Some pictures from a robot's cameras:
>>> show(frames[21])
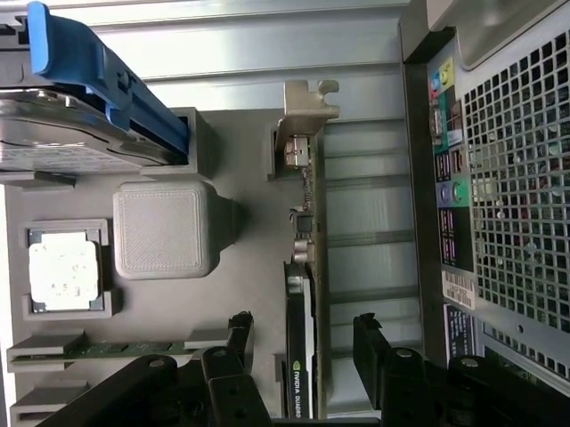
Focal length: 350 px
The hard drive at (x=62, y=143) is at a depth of 13.5 cm.
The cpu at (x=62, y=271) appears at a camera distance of 22.3 cm.
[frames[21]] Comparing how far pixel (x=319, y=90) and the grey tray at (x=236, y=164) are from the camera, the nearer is pixel (x=319, y=90).
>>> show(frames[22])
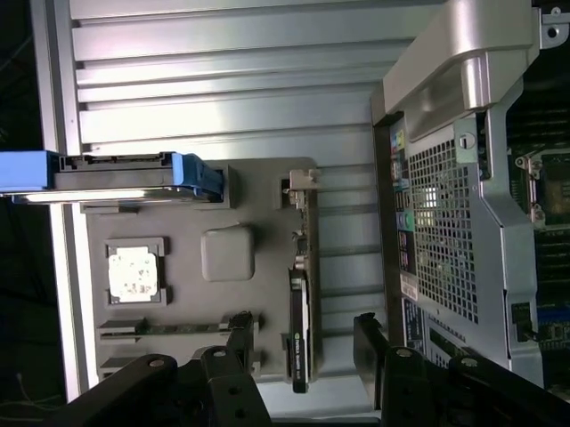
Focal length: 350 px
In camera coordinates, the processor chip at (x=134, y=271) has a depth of 31.8 cm.
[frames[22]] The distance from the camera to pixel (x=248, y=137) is 33.9 cm.
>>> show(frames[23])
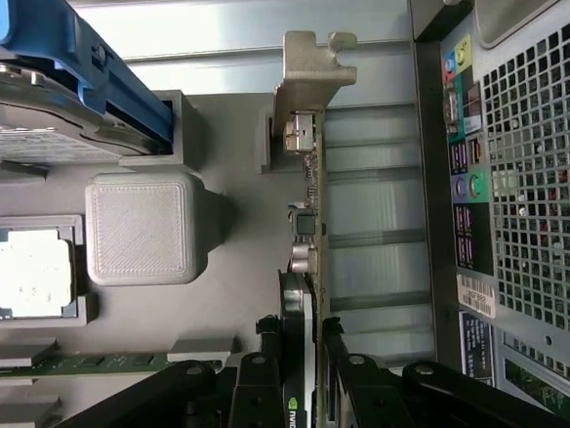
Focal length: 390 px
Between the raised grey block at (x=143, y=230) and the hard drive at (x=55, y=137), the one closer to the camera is the raised grey block.
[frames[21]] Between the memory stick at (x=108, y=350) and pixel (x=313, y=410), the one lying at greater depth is the memory stick at (x=108, y=350).
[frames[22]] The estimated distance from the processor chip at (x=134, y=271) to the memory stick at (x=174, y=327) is 6.4 cm.
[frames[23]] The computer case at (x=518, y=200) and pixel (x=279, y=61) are 15.7 cm apart.
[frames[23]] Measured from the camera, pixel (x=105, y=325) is 23.2 cm away.
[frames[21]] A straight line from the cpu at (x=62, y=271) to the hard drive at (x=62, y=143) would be 12.2 cm long.
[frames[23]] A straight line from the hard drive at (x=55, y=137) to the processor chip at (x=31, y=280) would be 11.6 cm long.
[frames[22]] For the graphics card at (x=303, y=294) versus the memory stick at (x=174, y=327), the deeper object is the memory stick.
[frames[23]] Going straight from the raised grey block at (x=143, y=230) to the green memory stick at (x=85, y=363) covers 16.7 cm.
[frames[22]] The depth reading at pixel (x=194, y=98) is 33.8 cm.
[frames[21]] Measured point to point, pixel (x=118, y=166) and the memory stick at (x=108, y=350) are 11.9 cm apart.
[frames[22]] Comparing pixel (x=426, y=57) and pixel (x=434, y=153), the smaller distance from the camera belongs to pixel (x=426, y=57).
